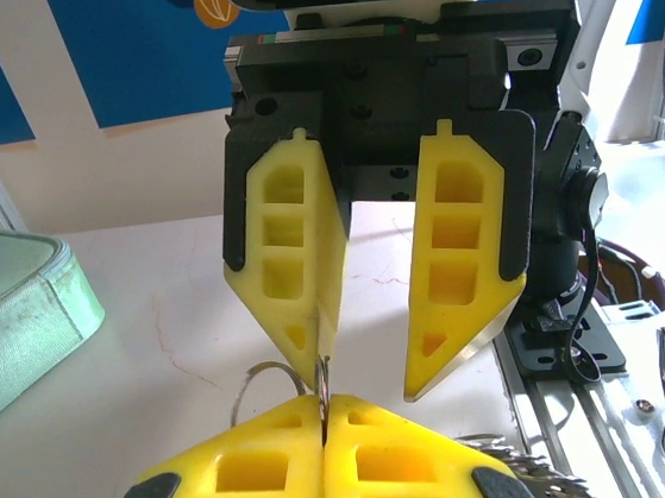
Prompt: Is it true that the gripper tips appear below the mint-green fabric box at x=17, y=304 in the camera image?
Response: yes

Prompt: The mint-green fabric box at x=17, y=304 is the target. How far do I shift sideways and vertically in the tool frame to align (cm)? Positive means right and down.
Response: -25.9, 14.2

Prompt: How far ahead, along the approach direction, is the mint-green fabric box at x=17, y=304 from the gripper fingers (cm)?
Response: 26.2

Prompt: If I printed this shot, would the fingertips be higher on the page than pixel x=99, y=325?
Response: no

